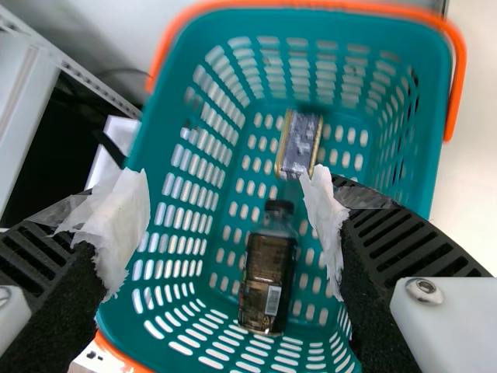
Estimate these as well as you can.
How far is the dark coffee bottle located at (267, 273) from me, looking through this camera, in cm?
36.7 cm.
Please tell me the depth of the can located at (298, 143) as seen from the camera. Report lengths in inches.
16.5 in.
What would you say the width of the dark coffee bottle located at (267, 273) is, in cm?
5.9 cm.
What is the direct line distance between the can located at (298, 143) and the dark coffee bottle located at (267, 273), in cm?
17.7 cm.
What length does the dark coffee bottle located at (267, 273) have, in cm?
16.5 cm.
